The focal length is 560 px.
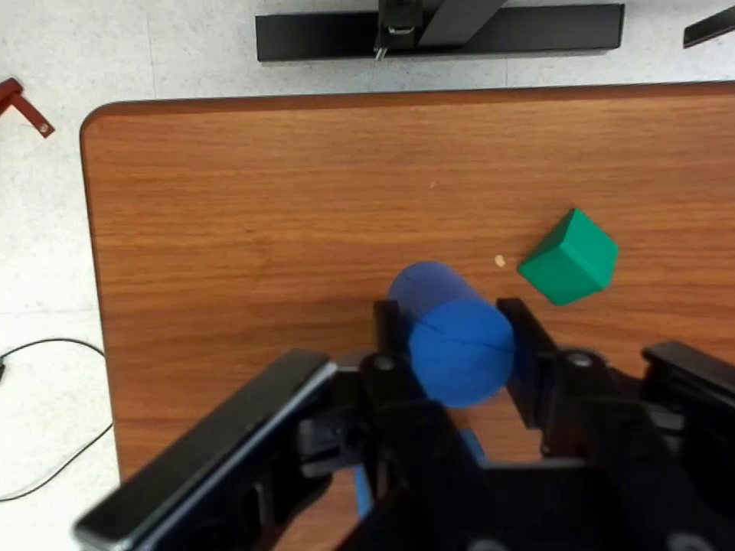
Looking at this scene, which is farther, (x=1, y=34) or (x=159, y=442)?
(x=1, y=34)

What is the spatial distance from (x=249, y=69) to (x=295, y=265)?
2.562 ft

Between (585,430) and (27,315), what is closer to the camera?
(585,430)

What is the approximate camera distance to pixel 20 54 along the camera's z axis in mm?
933

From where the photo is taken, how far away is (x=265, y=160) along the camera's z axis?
0.255 meters

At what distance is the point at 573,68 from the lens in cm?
94.8

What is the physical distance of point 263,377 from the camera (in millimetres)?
119

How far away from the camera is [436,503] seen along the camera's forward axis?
77 mm

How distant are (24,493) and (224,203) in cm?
113.7

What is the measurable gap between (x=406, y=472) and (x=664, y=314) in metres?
0.234

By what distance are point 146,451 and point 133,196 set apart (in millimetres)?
128

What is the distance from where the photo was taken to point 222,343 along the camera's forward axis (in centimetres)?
27.2

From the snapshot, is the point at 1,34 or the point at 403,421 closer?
the point at 403,421

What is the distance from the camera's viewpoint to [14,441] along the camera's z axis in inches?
42.35

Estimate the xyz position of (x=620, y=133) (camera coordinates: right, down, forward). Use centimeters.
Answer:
(11.5, -6.5, 25.7)

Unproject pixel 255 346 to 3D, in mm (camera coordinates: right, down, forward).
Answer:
(-55, 34, 272)

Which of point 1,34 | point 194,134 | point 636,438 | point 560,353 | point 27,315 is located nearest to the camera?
point 636,438

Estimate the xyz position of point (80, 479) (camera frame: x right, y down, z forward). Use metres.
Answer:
(-0.566, 0.402, 1.099)

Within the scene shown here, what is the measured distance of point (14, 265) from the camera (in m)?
1.008

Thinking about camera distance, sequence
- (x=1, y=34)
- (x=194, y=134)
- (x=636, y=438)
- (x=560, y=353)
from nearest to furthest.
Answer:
(x=636, y=438)
(x=560, y=353)
(x=194, y=134)
(x=1, y=34)

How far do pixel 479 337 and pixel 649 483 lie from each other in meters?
0.072

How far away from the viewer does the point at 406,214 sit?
0.859 ft
